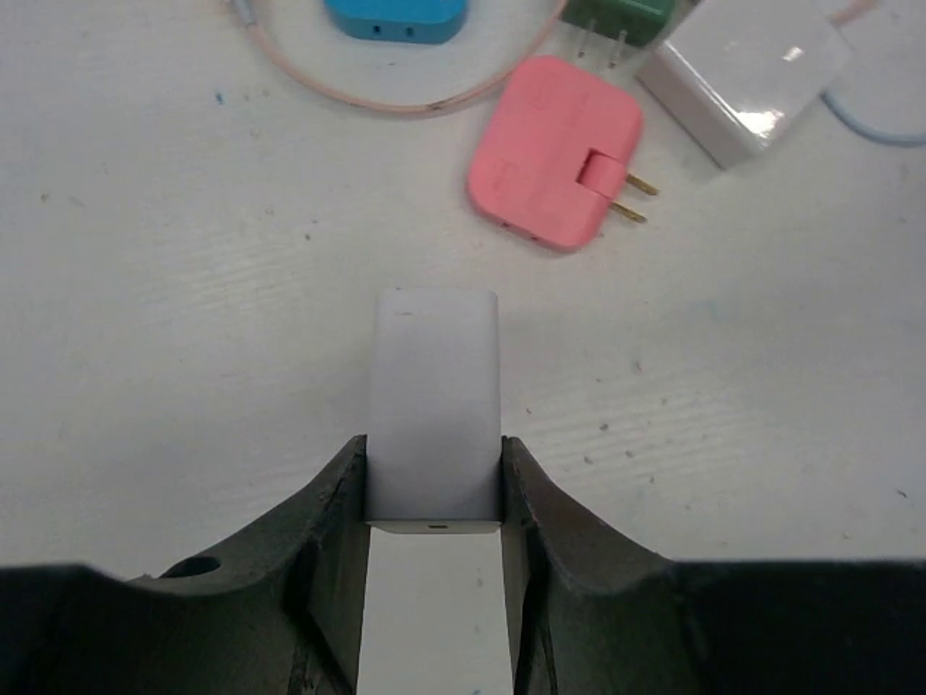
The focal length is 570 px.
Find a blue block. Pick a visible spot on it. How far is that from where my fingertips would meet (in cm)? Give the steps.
Where the fingertips would meet: at (441, 445), depth ≈ 14.8 cm
Blue block: at (387, 28), depth ≈ 21.3 cm
Forward = object depth − fingertip depth = 21.3 − 14.8 = 6.5 cm
Right of the fingertips ≈ -2.4 cm
Down from the fingertips ≈ -14.7 cm
Total distance = √(forward² + right² + down²) = √(6.5² + (-2.4)² + (-14.7)²) = 16.3 cm
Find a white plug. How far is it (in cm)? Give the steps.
Pixel: (436, 397)
Opposite edges: (371, 411), (499, 411)
Size in the image = 499 − 371 = 128 px
Physical size ≈ 2.9 cm
Distance from the camera = focal length × physical size ÷ size in the image = 570 × 2.9 ÷ 128 = 12.9 cm
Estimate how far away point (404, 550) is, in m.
0.234
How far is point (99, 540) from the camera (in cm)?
22.5
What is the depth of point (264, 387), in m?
0.226
